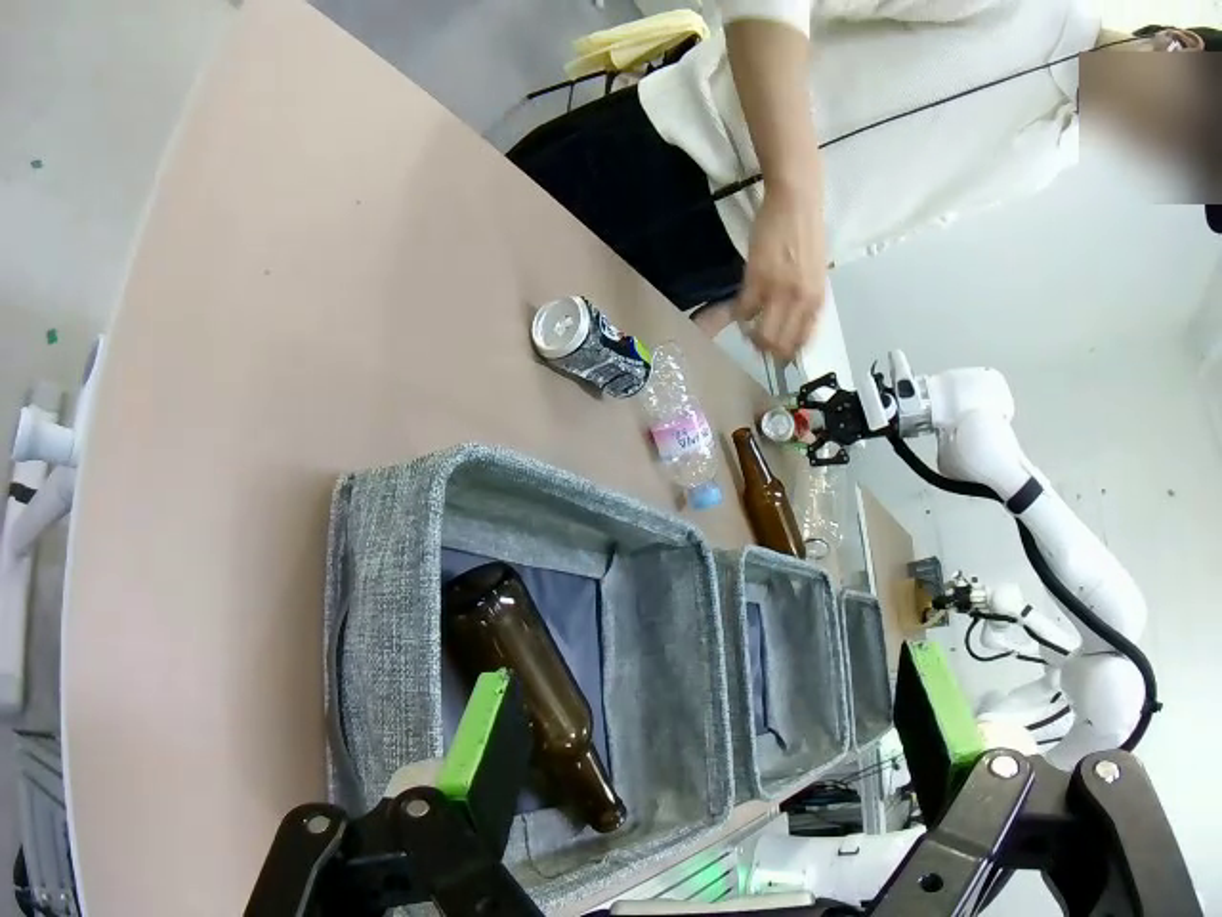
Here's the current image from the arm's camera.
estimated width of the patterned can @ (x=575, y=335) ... 5.3 cm
